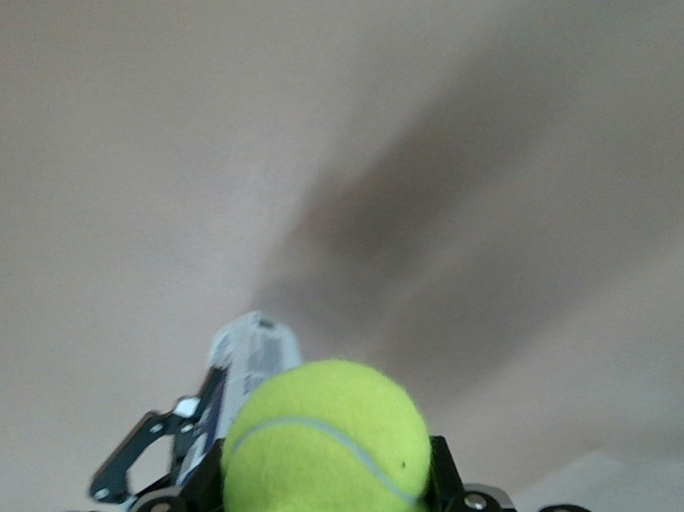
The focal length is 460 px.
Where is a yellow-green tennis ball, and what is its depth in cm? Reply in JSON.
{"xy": [327, 451], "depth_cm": 12.0}
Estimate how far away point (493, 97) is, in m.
0.339
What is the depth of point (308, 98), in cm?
36.0
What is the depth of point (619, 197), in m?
0.368
